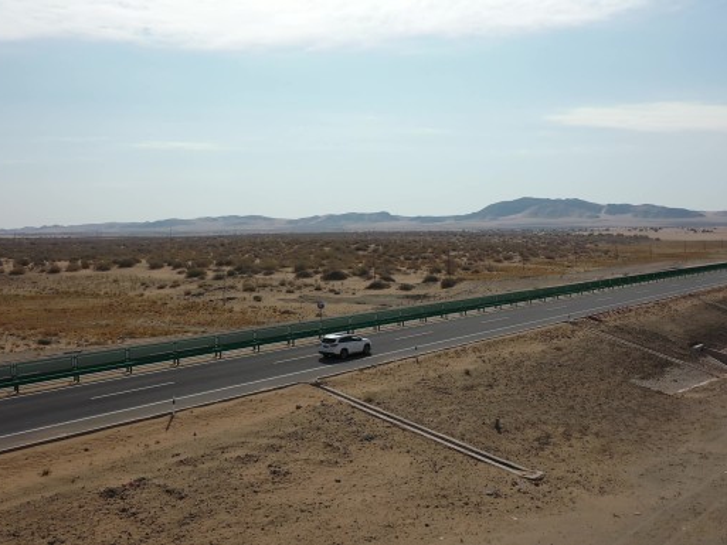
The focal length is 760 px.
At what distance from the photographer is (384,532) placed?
20589 mm

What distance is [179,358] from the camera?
36642 mm

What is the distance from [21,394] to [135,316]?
26020 millimetres

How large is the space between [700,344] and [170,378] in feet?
119

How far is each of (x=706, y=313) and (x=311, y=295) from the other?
33.4m

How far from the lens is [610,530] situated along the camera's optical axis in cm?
2199

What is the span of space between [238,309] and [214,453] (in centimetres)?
3694

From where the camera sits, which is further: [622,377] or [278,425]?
[622,377]

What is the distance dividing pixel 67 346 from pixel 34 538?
2607 centimetres

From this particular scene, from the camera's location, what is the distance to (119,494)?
2082cm

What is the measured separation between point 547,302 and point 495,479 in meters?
39.9

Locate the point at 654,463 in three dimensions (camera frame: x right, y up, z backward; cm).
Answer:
(1087, -716, -2854)

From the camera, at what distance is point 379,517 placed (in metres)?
21.5

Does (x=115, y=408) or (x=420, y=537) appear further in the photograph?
(x=115, y=408)

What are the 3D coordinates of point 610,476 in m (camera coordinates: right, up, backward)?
(8.62, -7.14, -26.66)

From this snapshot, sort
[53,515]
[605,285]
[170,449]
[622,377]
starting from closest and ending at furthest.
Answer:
1. [53,515]
2. [170,449]
3. [622,377]
4. [605,285]

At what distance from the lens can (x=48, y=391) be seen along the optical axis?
30.5 meters

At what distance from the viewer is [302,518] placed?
21.0 m

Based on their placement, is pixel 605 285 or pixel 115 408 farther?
pixel 605 285

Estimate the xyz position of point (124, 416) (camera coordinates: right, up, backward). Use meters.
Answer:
(-8.42, -5.08, -26.49)

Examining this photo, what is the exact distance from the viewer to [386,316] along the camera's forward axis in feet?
161

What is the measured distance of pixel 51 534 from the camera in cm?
1867

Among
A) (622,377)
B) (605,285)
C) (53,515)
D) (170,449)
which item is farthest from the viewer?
(605,285)
